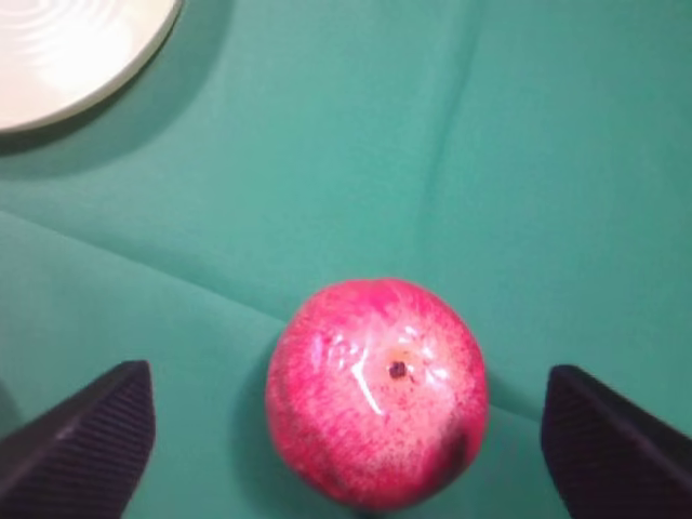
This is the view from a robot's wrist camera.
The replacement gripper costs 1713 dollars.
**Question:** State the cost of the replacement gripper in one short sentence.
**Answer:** The replacement gripper costs 1713 dollars.

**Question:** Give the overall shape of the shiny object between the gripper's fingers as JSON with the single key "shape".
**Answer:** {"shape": "round"}

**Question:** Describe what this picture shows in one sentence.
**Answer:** A shiny pinkish-red fruit that looks like an apple sits on a green cloth between two dark gripper fingers, with part of a pale round dish in the top left corner.

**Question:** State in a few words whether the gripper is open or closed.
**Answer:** It is open.

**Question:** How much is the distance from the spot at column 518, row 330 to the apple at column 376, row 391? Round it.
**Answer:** 0.11 metres

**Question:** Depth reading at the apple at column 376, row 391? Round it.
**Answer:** 0.14 metres

